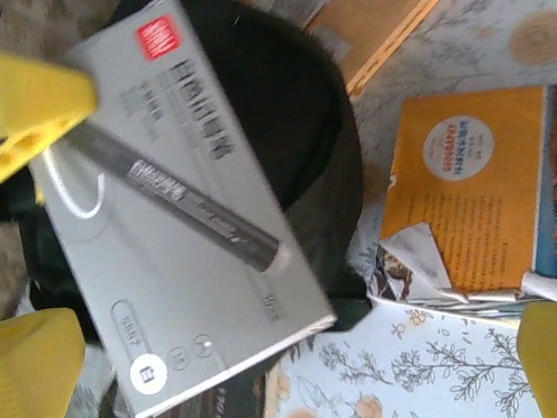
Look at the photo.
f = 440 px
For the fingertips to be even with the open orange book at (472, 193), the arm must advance 18.9 cm.
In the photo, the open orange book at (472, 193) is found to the right of the gripper.
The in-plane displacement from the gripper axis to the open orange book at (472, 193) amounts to 12.0 cm right and 7.5 cm down.
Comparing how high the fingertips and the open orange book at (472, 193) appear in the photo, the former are lower.
